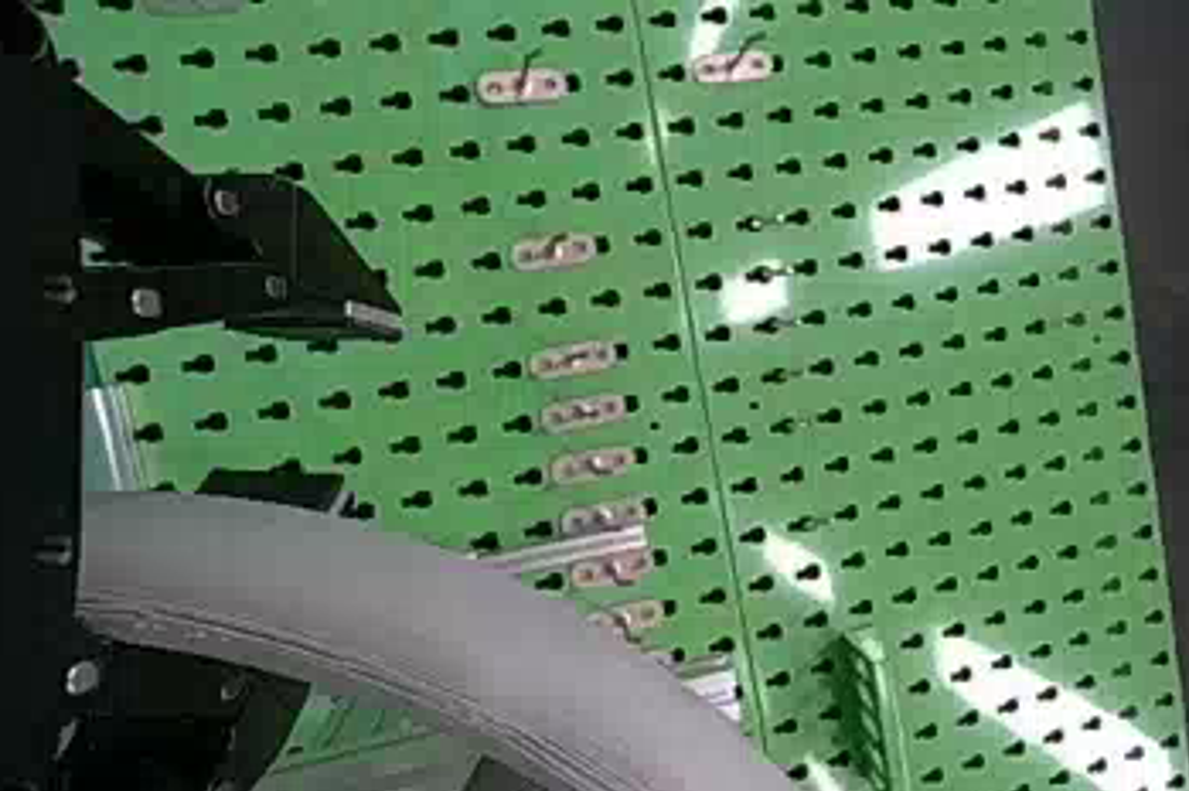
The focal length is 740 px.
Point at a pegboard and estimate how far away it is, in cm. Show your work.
Position in the image: (850, 288)
Edges: (134, 407), (1143, 407)
Apparent span = 1143 - 134 = 1009 px
True span ~ 99.7 cm
Depth = focal length * true span / apparent span = 740 * 99.7 / 1009 = 73.1 cm
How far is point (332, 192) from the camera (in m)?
0.64
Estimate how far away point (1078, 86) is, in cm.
80.3
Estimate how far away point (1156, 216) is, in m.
1.07
